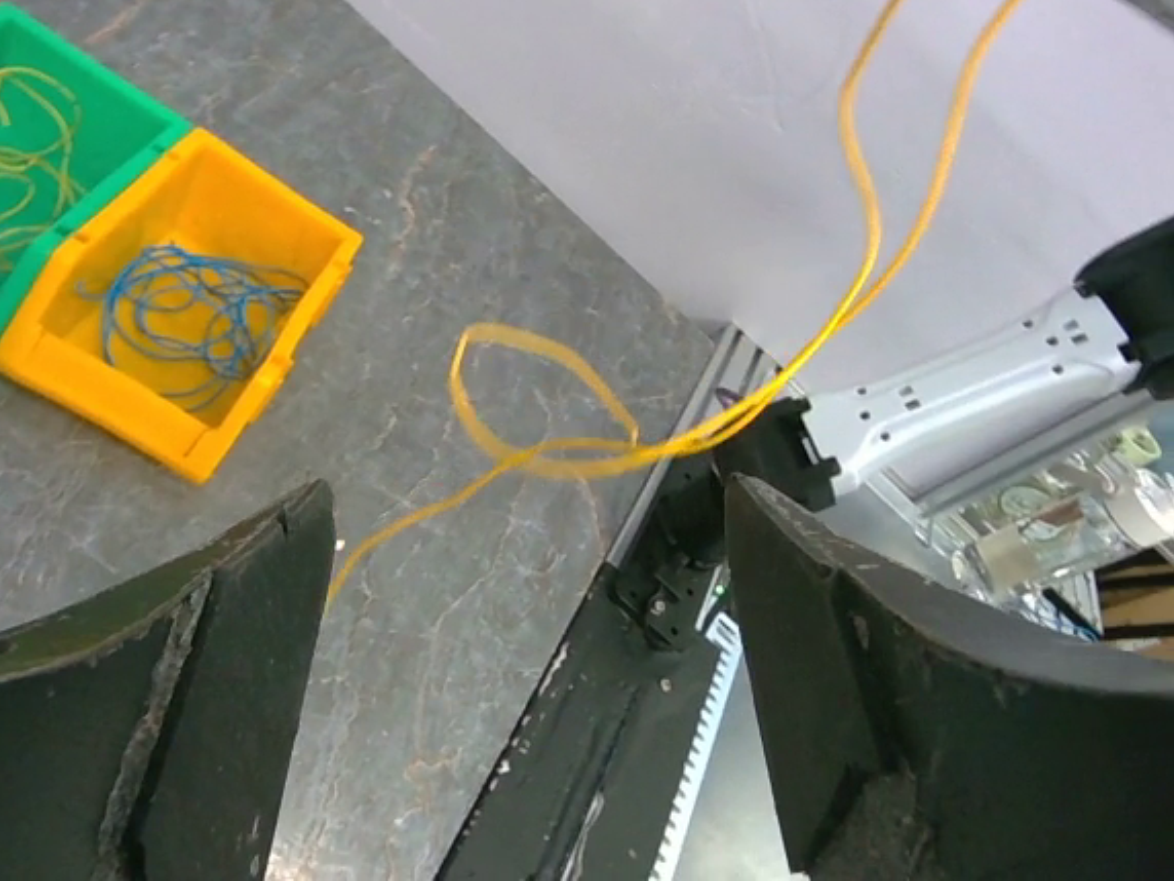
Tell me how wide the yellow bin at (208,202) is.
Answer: About 0.124 m
